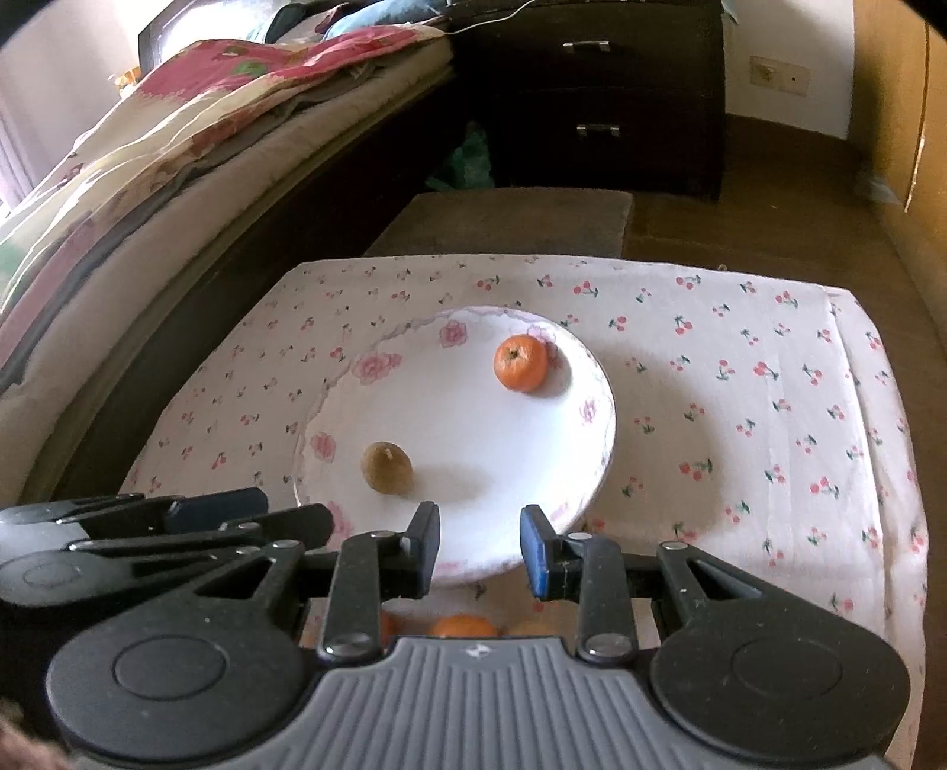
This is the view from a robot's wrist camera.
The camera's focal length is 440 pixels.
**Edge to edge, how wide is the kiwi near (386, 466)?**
Approx. 2.9 cm.

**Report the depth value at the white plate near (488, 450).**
Approx. 25.6 cm.

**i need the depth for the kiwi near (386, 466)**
Approx. 24.0 cm.

